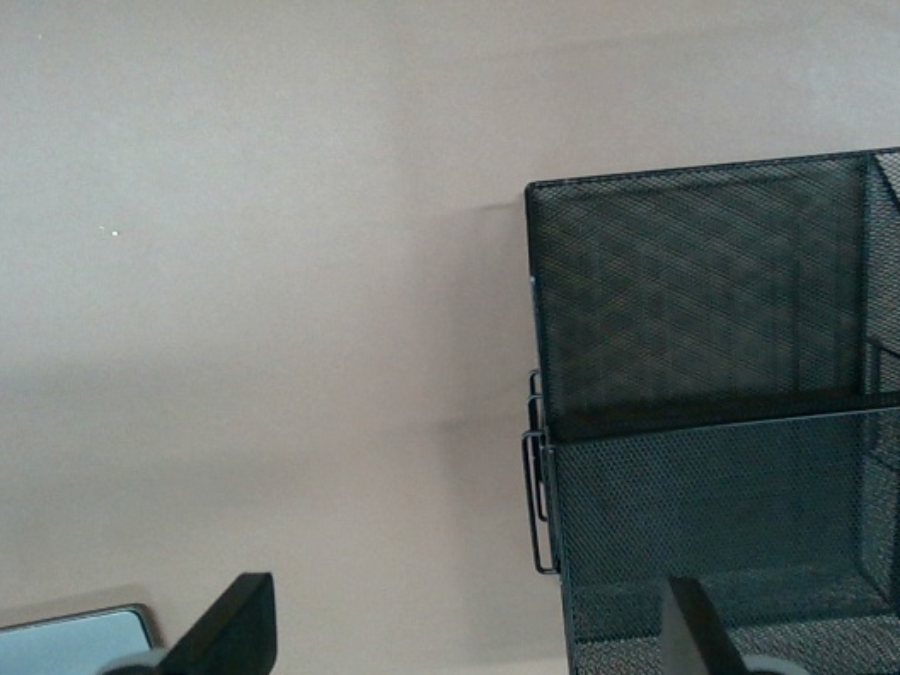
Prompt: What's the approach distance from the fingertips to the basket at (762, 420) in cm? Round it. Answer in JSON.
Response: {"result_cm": 18}

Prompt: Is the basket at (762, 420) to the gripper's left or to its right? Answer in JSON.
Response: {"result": "right"}

